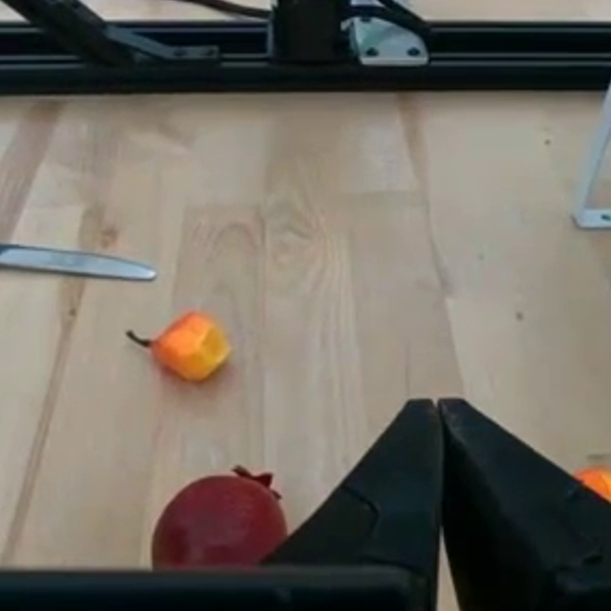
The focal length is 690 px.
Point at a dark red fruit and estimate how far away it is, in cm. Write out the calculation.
Position in the image: (221, 522)
Endpoints: (160, 519), (284, 515)
Apparent size = √((284 - 160)² + (519 - 515)²) = 124 px
Physical size ≈ 4.3 cm
Depth = focal length × physical size / apparent size = 690 × 4.3 / 124 = 23.9 cm
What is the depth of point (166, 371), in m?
0.326
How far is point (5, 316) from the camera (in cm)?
34.6
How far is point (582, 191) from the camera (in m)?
0.403
